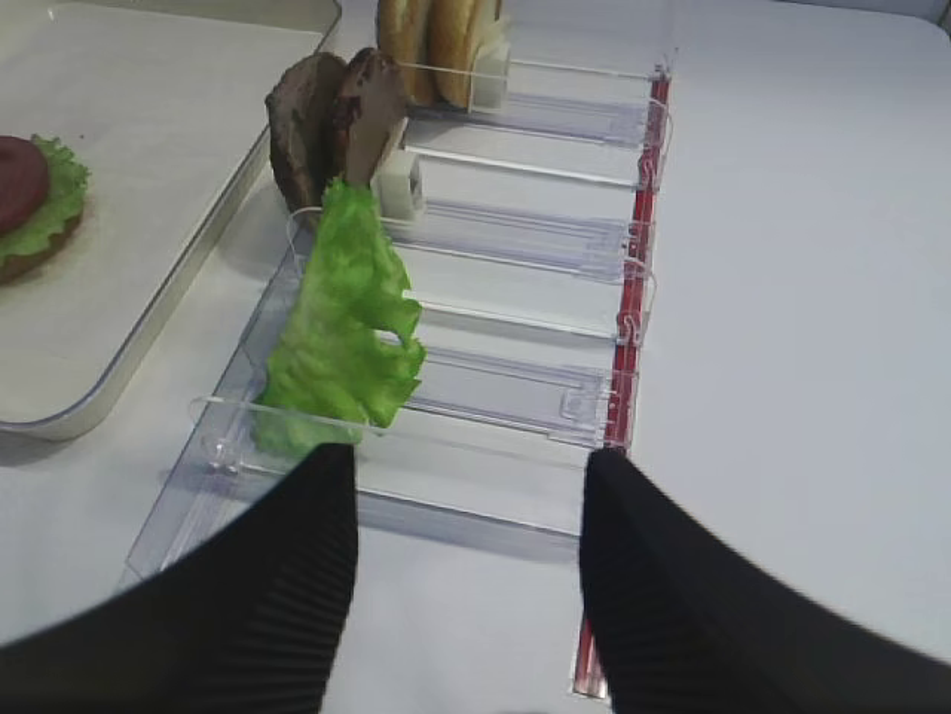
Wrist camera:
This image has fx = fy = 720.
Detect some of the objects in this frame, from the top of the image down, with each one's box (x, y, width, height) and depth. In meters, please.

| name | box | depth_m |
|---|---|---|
| bread bun | [376, 0, 62, 106] | 0.396 |
| white tray | [0, 0, 339, 439] | 0.469 |
| bread bun | [428, 0, 73, 109] | 0.397 |
| green lettuce leaf | [0, 135, 89, 131] | 0.385 |
| green lettuce leaf | [254, 178, 172, 279] | 0.286 |
| bread bun | [0, 213, 82, 73] | 0.370 |

